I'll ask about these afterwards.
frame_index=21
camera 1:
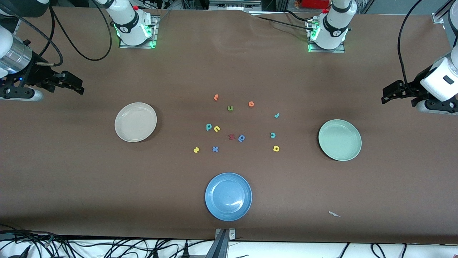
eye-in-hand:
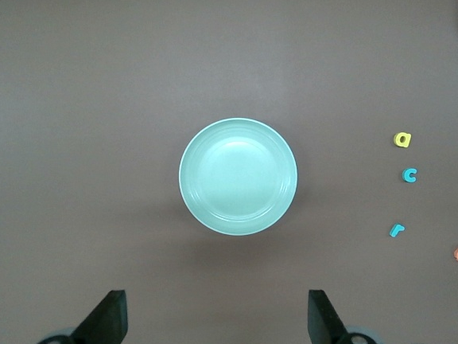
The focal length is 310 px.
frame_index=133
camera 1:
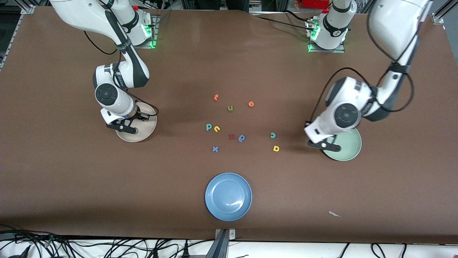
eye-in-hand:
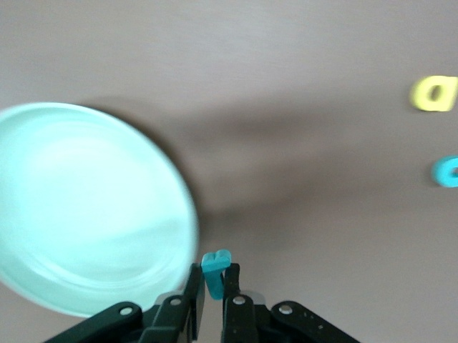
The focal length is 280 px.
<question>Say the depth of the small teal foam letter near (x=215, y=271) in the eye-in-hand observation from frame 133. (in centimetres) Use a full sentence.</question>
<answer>Measured from the camera, the small teal foam letter near (x=215, y=271) in the eye-in-hand observation from frame 133 is 15.3 centimetres away.</answer>
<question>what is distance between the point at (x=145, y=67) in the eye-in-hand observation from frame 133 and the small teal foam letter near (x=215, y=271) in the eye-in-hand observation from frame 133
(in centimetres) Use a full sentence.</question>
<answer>In the real scene, the point at (x=145, y=67) in the eye-in-hand observation from frame 133 and the small teal foam letter near (x=215, y=271) in the eye-in-hand observation from frame 133 are separated by 15.6 centimetres, point to point.</answer>
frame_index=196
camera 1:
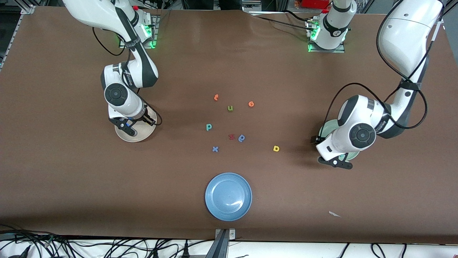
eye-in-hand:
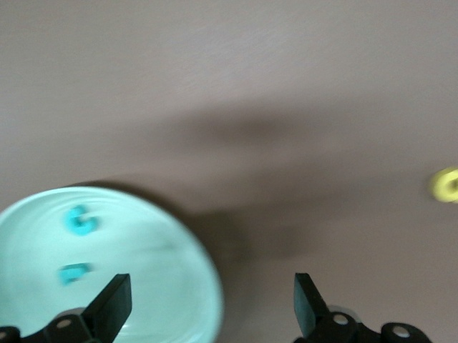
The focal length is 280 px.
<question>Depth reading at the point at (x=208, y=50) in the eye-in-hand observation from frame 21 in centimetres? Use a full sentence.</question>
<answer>Looking through the camera, the point at (x=208, y=50) in the eye-in-hand observation from frame 21 is about 51.3 centimetres away.</answer>
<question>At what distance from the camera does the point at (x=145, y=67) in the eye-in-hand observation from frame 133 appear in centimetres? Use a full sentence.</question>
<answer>In camera coordinates, the point at (x=145, y=67) in the eye-in-hand observation from frame 133 has a depth of 20.8 centimetres.</answer>
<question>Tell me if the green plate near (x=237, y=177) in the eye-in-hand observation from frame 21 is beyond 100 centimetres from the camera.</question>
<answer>no</answer>
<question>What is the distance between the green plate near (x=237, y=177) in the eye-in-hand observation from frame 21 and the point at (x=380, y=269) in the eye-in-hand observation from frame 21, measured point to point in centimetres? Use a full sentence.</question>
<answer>The estimated distance from the point at (x=380, y=269) in the eye-in-hand observation from frame 21 to the green plate near (x=237, y=177) in the eye-in-hand observation from frame 21 is 31.7 centimetres.</answer>
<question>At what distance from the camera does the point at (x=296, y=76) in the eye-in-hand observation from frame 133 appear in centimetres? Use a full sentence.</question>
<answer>Along the camera's viewing axis, the point at (x=296, y=76) in the eye-in-hand observation from frame 133 is 20.4 centimetres out.</answer>
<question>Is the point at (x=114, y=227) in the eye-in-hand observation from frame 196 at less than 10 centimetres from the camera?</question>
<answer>no</answer>
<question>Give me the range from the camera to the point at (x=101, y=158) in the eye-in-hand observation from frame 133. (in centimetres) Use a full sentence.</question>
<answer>The point at (x=101, y=158) in the eye-in-hand observation from frame 133 lies at roughly 22.7 centimetres from the camera.</answer>
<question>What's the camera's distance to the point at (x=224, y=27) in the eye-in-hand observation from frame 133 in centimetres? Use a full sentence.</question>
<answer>From the lens, the point at (x=224, y=27) in the eye-in-hand observation from frame 133 is about 19.6 centimetres away.</answer>
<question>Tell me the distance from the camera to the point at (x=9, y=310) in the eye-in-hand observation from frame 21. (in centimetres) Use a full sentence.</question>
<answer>The point at (x=9, y=310) in the eye-in-hand observation from frame 21 has a depth from the camera of 57.2 centimetres.</answer>
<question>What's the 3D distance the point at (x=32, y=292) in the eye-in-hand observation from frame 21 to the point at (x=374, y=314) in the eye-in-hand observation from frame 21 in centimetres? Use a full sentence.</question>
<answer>The actual distance between the point at (x=32, y=292) in the eye-in-hand observation from frame 21 and the point at (x=374, y=314) in the eye-in-hand observation from frame 21 is close to 64.1 centimetres.</answer>
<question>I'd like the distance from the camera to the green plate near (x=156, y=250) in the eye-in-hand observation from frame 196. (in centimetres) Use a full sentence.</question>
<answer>The depth at the green plate near (x=156, y=250) in the eye-in-hand observation from frame 196 is 23.0 centimetres.</answer>
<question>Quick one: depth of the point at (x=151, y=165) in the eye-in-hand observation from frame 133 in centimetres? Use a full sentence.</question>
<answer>Judging by eye, the point at (x=151, y=165) in the eye-in-hand observation from frame 133 is 22.0 centimetres from the camera.</answer>
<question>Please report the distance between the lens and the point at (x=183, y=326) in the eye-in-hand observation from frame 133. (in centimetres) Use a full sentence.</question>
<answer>The z-distance from the camera to the point at (x=183, y=326) in the eye-in-hand observation from frame 133 is 9.9 centimetres.</answer>
